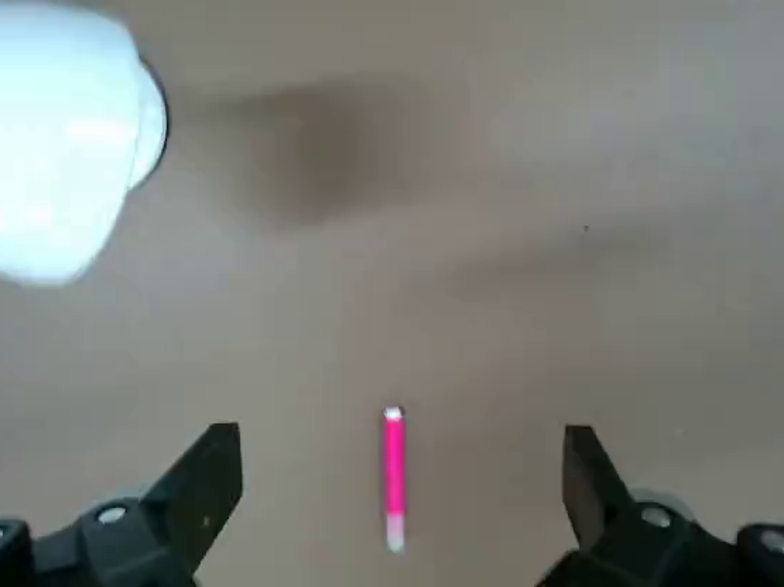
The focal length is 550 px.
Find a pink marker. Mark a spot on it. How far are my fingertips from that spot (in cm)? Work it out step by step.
Where the fingertips would meet: pixel (405, 433), depth ≈ 15.6 cm
Pink marker: pixel (393, 414), depth ≈ 49.1 cm
Forward = object depth - fingertip depth = 49.1 - 15.6 = 33.5 cm
Right of the fingertips ≈ -2.9 cm
Down from the fingertips ≈ 9.1 cm
Distance = √(forward² + right² + down²) = √(33.5² + (-2.9)² + 9.1²) = 34.8 cm
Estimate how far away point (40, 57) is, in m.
0.187
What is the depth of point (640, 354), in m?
0.521
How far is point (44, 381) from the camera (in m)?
0.466
